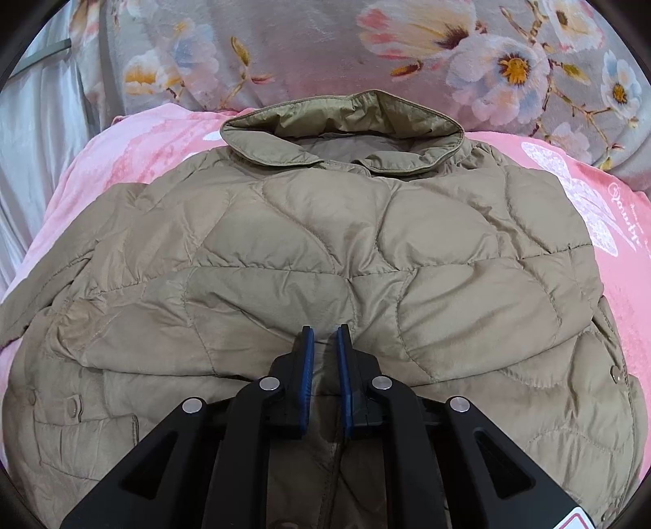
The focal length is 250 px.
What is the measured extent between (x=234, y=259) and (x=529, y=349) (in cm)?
16.9

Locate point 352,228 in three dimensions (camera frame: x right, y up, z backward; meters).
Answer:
(0.015, 0.027, -0.147)

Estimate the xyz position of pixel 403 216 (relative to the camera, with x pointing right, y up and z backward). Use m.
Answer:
(0.049, 0.036, -0.152)

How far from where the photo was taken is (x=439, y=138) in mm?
206

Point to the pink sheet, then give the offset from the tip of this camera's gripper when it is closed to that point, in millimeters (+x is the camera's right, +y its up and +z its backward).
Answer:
[134,138], offset (-351, 282, -181)

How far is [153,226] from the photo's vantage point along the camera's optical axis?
0.534 feet

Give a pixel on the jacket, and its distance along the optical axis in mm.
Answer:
[326, 252], 140 mm

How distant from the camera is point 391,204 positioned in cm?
16.0

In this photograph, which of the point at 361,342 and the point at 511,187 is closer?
the point at 361,342

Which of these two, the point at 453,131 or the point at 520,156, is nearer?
the point at 453,131

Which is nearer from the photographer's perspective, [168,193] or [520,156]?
[168,193]

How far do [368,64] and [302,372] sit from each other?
425mm

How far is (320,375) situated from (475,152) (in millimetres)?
262

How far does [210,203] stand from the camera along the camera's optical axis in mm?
167

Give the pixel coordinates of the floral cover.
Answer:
(407,53)

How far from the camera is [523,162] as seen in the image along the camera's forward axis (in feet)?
0.89

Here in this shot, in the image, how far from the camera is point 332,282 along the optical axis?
5.09 inches

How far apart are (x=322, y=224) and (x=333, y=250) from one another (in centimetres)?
2.0

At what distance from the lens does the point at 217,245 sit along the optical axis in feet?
0.47

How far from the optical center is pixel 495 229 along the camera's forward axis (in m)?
0.14
